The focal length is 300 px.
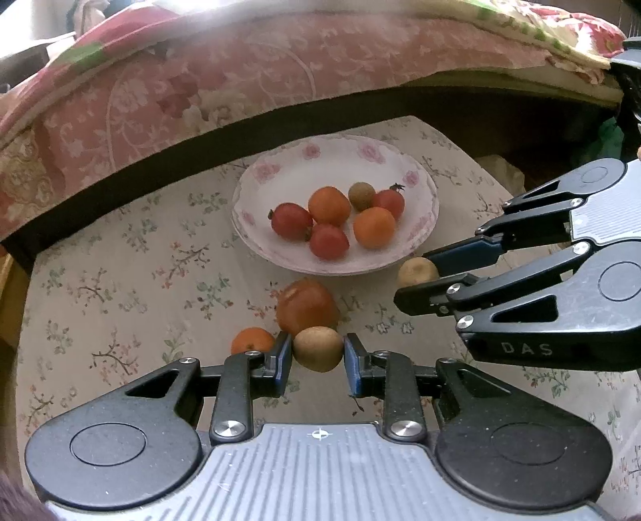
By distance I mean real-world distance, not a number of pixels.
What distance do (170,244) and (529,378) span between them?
34.3 cm

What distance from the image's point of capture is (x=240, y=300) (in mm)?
234

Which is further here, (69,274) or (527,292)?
(69,274)

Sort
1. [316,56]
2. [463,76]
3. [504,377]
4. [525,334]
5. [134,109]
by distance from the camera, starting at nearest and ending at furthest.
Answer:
[525,334]
[504,377]
[134,109]
[316,56]
[463,76]

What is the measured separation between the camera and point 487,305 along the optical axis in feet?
0.37

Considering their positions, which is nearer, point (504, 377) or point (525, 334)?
point (525, 334)

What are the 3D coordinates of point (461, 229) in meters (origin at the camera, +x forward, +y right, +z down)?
(0.265, 0.137, -0.039)

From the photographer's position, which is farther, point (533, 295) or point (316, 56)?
point (316, 56)

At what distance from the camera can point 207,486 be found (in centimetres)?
4.0

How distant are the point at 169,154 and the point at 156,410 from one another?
0.32 m

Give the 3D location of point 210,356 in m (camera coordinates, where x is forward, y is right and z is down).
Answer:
(0.206, -0.081, 0.064)

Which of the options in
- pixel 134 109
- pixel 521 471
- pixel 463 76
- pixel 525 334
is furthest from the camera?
pixel 463 76

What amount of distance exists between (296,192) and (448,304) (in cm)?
20.3

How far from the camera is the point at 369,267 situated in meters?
0.21

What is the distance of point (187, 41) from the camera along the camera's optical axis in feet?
0.75

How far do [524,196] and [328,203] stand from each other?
15.1 cm

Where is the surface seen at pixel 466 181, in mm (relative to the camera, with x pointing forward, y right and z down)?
(304, 169, -102)

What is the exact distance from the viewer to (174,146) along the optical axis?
0.29 meters

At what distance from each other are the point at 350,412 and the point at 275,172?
0.24 m

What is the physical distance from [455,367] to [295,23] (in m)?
0.37

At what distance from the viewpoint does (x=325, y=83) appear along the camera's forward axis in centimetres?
30.9

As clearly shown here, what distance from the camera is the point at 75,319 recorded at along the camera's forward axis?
0.22 m

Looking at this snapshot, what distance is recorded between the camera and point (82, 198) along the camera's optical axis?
0.893 feet
